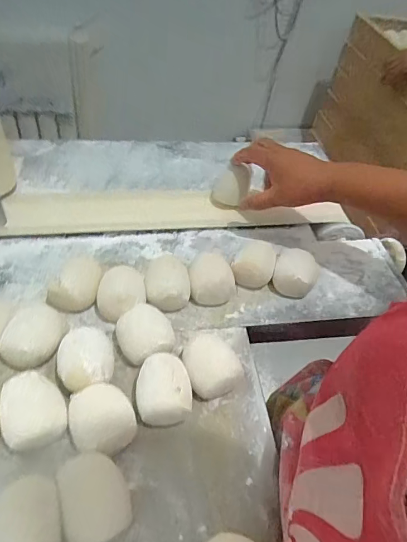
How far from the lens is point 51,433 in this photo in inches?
13.75

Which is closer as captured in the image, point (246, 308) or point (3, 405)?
point (3, 405)

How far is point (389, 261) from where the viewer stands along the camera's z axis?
56.6 cm

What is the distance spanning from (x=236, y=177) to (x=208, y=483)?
389 millimetres

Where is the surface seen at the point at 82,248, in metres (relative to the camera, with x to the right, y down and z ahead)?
(-0.159, -0.030, 0.527)

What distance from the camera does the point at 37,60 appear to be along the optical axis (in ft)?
3.539

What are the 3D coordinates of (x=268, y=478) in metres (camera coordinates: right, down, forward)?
(0.059, 0.188, 0.365)

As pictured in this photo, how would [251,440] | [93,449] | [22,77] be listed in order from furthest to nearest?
[22,77]
[251,440]
[93,449]

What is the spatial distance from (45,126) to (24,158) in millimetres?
695

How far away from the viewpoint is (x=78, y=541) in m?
0.302

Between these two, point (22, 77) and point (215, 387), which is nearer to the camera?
point (215, 387)

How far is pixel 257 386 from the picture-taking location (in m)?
0.422

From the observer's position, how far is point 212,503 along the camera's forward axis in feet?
1.135

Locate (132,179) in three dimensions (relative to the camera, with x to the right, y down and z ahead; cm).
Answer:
(-11.3, -14.6, 64.0)

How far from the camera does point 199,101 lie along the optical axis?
45.36 inches

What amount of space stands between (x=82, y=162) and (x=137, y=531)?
1.705ft

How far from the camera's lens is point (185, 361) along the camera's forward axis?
15.72 inches

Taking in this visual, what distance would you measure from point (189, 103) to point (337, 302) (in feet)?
2.879

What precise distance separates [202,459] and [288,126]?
1418 millimetres

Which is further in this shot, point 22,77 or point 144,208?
point 22,77

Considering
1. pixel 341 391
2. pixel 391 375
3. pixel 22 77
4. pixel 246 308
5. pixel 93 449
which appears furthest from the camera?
pixel 22 77

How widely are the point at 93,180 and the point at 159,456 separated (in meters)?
0.430

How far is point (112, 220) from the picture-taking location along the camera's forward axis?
0.550 m
